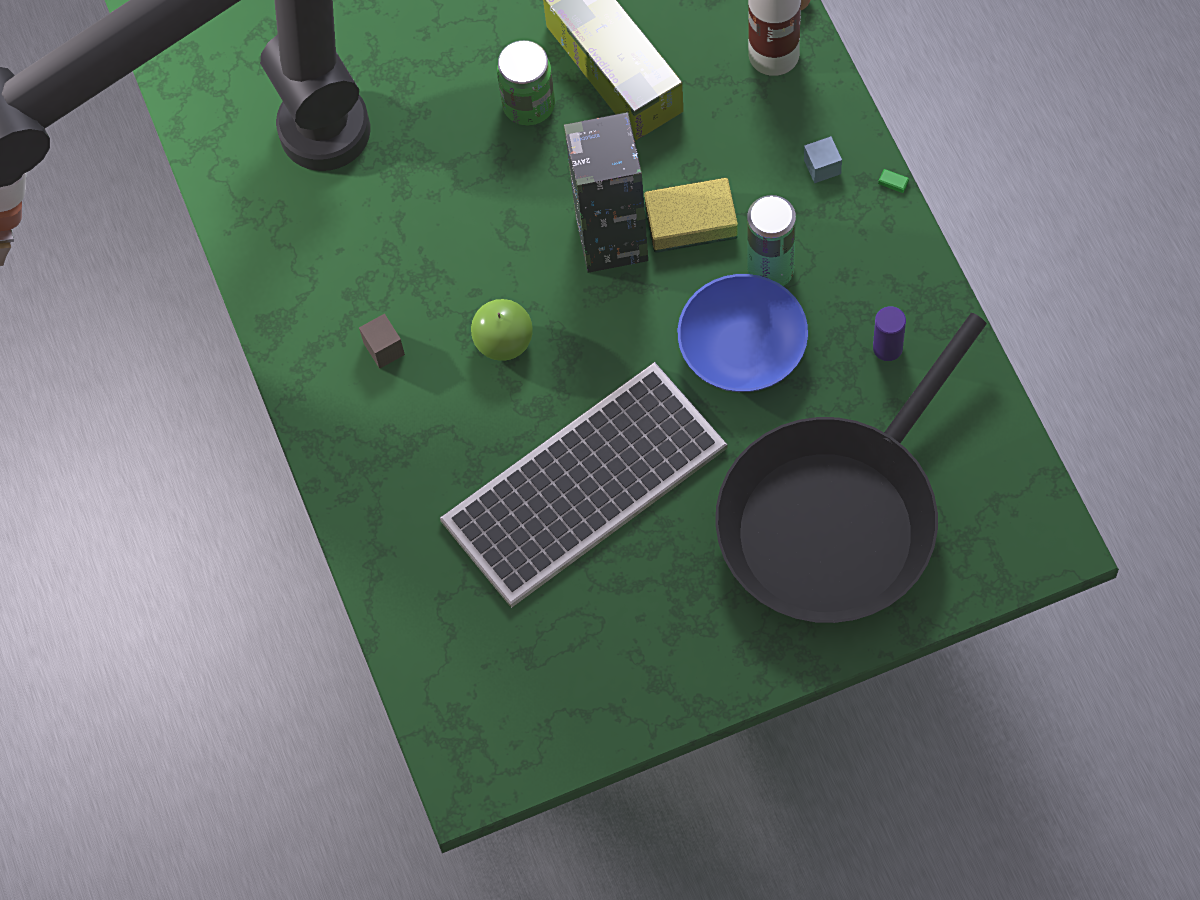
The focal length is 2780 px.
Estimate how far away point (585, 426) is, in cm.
308.4
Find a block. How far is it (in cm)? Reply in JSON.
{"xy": [822, 159], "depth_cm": 318.5}
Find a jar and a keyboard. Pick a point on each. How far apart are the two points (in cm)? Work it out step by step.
Jar: pixel (525, 83), depth ≈ 317.2 cm
Keyboard: pixel (583, 484), depth ≈ 305.7 cm
Offset across the image ≈ 46.2 cm
Depth offset = 317.2 - 305.7 = 11.5 cm
Distance = √(offset across the image² + depth offset²) = √(46.2² + 11.5²) = 47.6 cm
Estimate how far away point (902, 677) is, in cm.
359.8
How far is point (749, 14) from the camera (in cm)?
318.8
